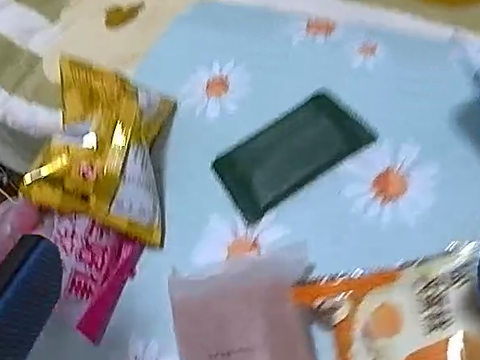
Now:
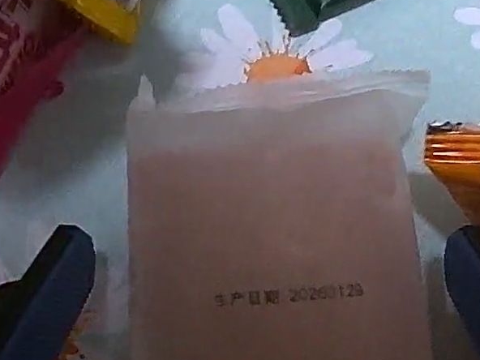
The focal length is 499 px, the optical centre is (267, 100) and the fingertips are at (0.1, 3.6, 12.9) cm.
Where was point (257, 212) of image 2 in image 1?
[227, 321]
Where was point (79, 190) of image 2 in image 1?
[151, 322]
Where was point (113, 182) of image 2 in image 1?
[166, 315]
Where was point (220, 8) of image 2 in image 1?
[210, 216]
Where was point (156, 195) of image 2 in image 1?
[183, 317]
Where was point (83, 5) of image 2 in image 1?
[133, 230]
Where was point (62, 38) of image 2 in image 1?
[129, 248]
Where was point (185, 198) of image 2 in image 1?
[195, 320]
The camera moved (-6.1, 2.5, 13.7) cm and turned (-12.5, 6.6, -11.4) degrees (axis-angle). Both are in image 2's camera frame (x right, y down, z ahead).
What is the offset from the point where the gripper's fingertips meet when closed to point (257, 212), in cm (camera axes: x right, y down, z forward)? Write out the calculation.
Same point in image 1: (227, 321)
Lens distortion: too large to triangulate
Estimated depth ≈ 10.8 cm
Right of the camera = (x - centre x) × depth / focal length = (257 - 267) × 10.8 / 499 = -0.2 cm
Down from the camera = (y - centre y) × depth / focal length = (212 - 100) × 10.8 / 499 = 2.4 cm
Offset = (right, down, depth) - fingertips = (-0.2, 2.4, 10.8) - (0.1, 3.6, 12.9) = (-0.3, -1.2, -2.1) cm
Is that point where the fingertips would close? maybe
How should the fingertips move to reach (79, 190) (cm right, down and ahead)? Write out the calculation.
Same point in image 1: (151, 322)
Lens distortion: too large to triangulate
Estimated depth ≈ 13.4 cm
Right of the camera ≈ -5.4 cm
Down from the camera ≈ 2.6 cm
Offset = (right, down, depth) - fingertips = (-5.4, 2.6, 13.4) - (0.1, 3.6, 12.9) = (-5.5, -1.0, 0.5) cm
Is that point where the fingertips would close? no
